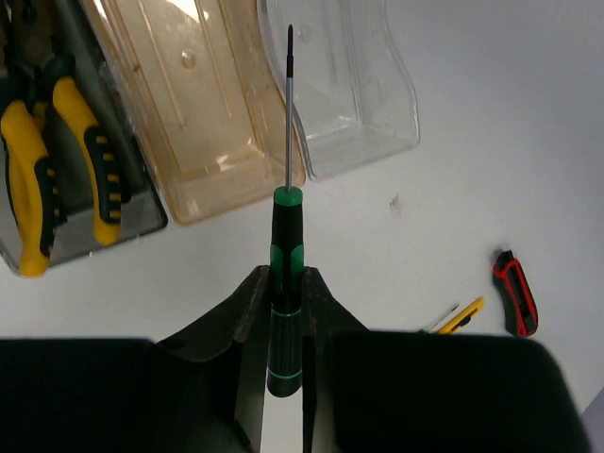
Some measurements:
- How far from the camera would you say the smoky grey bin at x=144, y=210 is?
- 198 mm
- Report the depth value at the spot at pixel x=345, y=150.
- 285 mm
- From the camera's point of view, is the spot at pixel x=196, y=218 more than 100 mm away? (Y/N)
- Y
- What distance is the black-green screwdriver at x=288, y=231 from the camera at?
- 130 mm
- Could you check if the amber bin at x=199, y=124 is closer to the camera than 190 mm? (Y/N)
- N
- Compute the depth of the spot at pixel x=534, y=159 in camera coordinates.
- 368 mm
- dist the spot at pixel x=20, y=89 to the spot at pixel x=345, y=150?
- 202 mm
- Which is closer to where the photo was taken from, the spot at pixel x=542, y=313 or the spot at pixel x=374, y=66?
- the spot at pixel x=374, y=66
